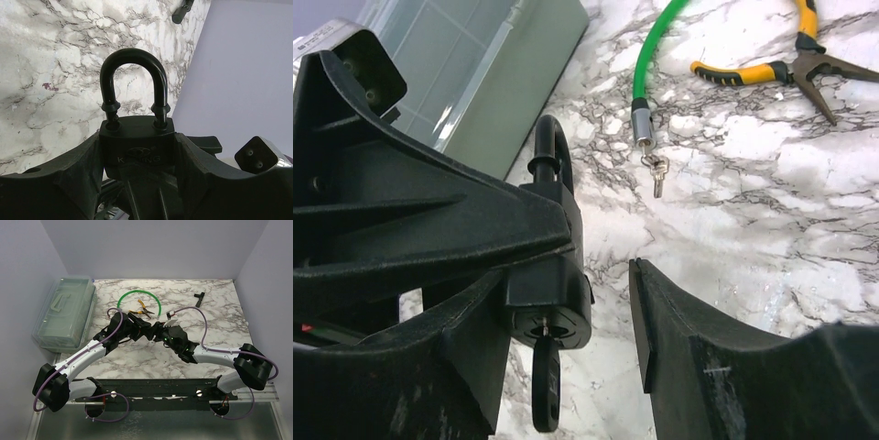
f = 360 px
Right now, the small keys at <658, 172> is 220 mm from the gripper tips.
